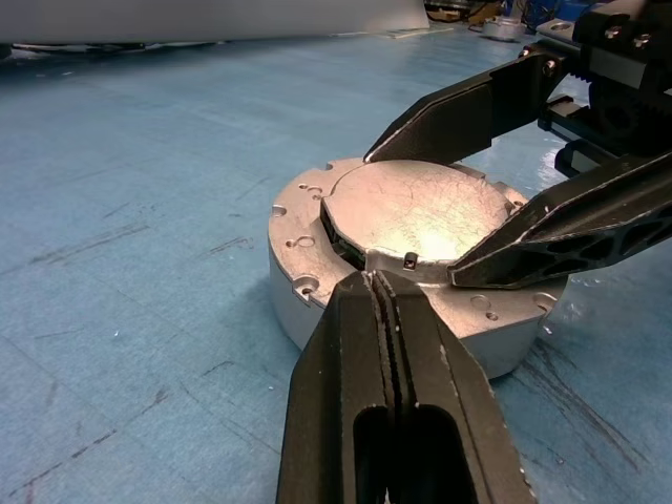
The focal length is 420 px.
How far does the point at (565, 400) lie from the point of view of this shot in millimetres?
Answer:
It's 124 millimetres away.
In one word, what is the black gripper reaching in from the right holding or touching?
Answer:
Lid
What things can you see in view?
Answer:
I can see a round silver metal housing with a raised lid, black gripper fingers, a scuffed blue surface and some clutter in the background.
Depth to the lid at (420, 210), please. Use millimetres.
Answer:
127 millimetres from the camera.
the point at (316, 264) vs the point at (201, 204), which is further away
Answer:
The point at (201, 204) is further.
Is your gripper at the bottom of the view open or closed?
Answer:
The gripper at the bottom is closed, with its two fingers pressed together.
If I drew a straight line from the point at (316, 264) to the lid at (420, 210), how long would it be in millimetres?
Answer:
It's about 37 millimetres.
